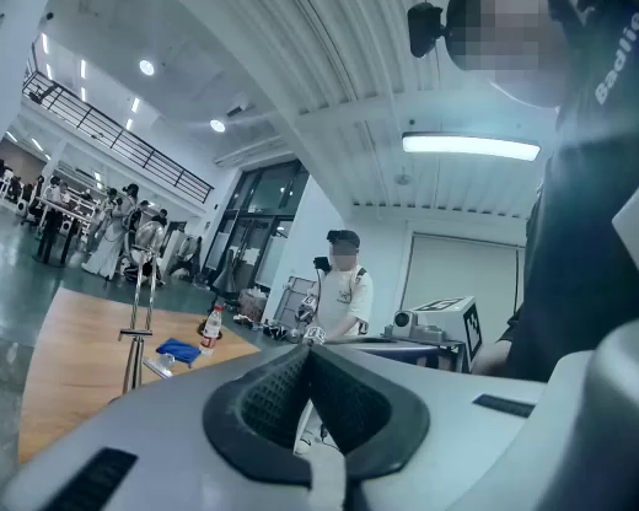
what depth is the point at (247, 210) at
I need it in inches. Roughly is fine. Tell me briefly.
From the lens, the point at (247, 210) is about 209in away.
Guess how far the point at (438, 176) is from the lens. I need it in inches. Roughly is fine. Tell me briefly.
From where the picture was taken, the point at (438, 176) is about 80in away.
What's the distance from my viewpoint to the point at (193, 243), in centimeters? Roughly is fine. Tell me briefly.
Looking through the camera, the point at (193, 243) is about 535cm away.
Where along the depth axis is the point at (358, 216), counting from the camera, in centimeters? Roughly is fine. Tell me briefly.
In camera coordinates, the point at (358, 216) has a depth of 332cm.
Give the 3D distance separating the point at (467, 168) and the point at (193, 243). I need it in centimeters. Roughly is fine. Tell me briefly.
Measured point to point, the point at (467, 168) and the point at (193, 243) are 691cm apart.
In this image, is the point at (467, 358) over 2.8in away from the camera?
Yep
